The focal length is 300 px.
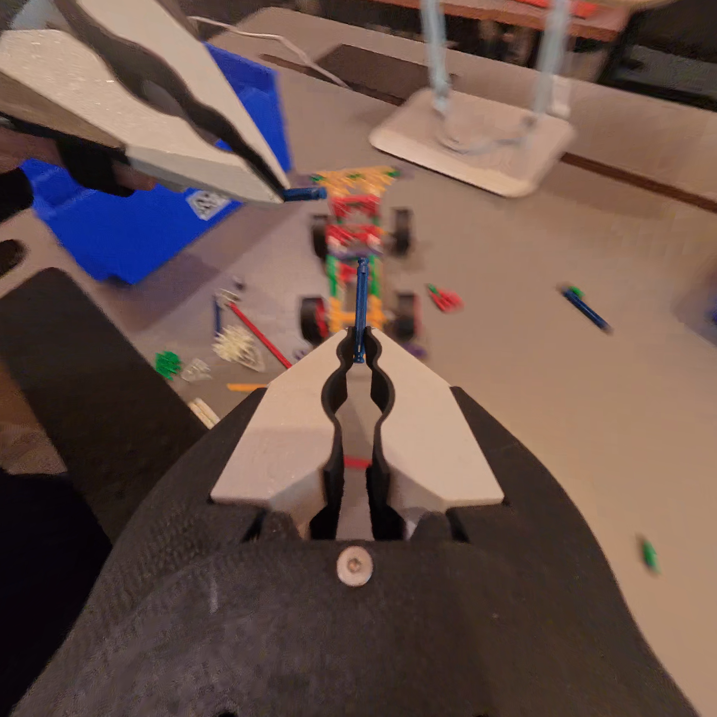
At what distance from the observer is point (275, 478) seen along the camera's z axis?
0.067 meters

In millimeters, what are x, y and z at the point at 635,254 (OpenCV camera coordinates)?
(280, -105, 304)

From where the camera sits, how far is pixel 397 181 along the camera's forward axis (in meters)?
0.388

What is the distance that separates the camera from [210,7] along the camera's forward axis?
6.475 ft

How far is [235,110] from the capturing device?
13.9 centimetres

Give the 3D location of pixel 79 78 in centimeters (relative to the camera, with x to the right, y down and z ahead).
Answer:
(-10.3, -10.4, 11.2)

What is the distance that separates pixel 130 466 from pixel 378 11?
2.391 metres

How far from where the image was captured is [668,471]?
0.731ft

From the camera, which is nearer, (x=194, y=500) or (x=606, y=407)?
(x=194, y=500)

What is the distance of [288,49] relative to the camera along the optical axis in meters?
0.577

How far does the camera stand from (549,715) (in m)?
0.036

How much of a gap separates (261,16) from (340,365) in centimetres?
94.9

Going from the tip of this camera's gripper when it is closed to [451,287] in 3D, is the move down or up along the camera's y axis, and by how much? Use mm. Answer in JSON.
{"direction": "up", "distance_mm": 59}

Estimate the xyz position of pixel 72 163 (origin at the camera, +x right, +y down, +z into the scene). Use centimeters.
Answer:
(-12.6, -8.6, 13.3)

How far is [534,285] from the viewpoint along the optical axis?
0.990 ft

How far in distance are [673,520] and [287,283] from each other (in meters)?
0.379

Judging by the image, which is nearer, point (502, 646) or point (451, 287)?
point (502, 646)

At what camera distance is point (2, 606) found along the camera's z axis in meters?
0.172

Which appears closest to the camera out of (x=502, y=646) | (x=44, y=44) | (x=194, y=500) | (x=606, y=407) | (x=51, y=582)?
(x=502, y=646)

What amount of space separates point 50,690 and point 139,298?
0.392 meters

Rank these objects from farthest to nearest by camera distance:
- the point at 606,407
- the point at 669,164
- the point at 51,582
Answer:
1. the point at 669,164
2. the point at 606,407
3. the point at 51,582

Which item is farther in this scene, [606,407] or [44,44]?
[606,407]

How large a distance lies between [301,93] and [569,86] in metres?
0.408

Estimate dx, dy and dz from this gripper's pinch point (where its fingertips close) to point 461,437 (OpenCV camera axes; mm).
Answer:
(26, 35, -74)

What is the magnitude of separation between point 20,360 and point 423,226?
446 mm

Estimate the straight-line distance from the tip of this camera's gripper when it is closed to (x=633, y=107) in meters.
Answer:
0.543

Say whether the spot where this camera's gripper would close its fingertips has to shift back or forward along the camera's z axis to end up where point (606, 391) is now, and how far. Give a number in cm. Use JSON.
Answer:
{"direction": "forward", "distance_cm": 9.9}
